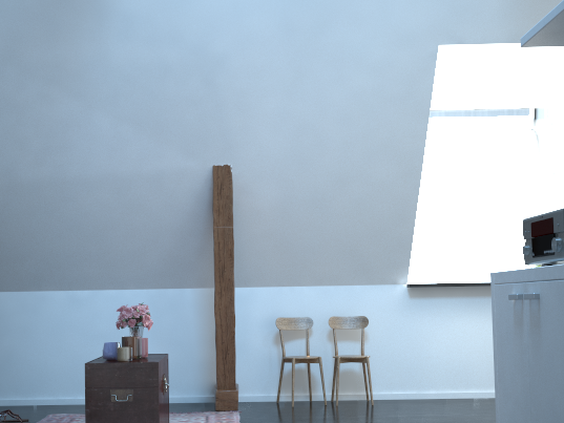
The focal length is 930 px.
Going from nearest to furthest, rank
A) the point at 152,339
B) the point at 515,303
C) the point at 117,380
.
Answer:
1. the point at 515,303
2. the point at 117,380
3. the point at 152,339

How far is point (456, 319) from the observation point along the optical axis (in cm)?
786

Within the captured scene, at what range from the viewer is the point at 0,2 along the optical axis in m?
6.22

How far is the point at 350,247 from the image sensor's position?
299 inches

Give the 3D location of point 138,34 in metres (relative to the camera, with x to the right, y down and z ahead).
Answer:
(-1.00, -1.23, 6.42)

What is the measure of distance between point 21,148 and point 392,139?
277 cm

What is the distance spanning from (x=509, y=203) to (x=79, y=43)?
63.9 ft

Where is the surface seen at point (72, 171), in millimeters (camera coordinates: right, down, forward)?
(-1595, -306, 7022)

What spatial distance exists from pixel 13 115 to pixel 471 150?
875 cm

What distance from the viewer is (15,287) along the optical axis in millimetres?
7633

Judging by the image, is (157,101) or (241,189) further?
(241,189)

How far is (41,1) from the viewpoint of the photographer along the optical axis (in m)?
6.24

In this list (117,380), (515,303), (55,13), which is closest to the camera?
(515,303)

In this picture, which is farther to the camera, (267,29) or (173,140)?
(173,140)

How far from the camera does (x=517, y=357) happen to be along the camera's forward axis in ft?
11.3

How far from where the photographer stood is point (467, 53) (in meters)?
6.87

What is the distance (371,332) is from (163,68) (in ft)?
9.31

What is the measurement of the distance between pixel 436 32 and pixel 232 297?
2.45 m

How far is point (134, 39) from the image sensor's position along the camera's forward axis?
6.44 m

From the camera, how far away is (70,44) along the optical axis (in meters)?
6.43

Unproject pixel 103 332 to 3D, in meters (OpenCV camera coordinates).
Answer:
(-1.49, 1.01, 7.67)

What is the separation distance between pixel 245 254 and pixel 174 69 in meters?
1.74

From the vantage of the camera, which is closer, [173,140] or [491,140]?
[173,140]
